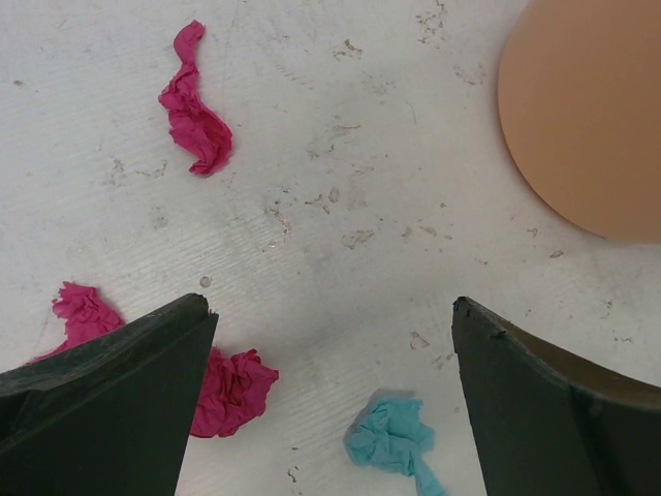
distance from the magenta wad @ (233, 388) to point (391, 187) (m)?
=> 0.163
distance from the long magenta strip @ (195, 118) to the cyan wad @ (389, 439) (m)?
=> 0.233
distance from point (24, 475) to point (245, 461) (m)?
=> 0.223
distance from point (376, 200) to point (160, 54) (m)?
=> 0.171
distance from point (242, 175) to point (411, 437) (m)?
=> 0.199
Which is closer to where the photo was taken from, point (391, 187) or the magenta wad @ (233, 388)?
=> magenta wad @ (233, 388)
